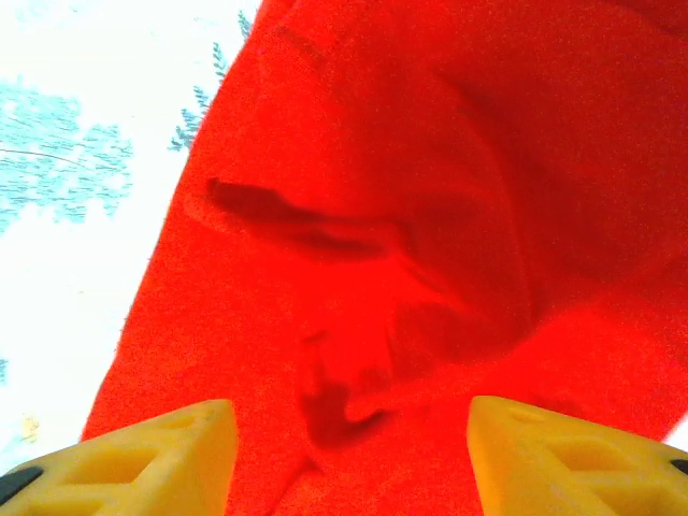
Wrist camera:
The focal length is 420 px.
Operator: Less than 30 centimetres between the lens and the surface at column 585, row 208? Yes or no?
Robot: yes
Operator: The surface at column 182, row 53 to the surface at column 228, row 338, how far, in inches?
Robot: Roughly 5.3 inches in a straight line.
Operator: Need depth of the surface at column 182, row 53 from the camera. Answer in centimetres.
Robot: I'd estimate 19.4 centimetres.
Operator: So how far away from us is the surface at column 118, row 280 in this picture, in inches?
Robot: Somewhere near 7.9 inches.
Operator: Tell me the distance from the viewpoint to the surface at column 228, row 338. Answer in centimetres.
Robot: About 17.1 centimetres from the camera.
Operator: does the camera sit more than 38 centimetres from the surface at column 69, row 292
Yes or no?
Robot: no
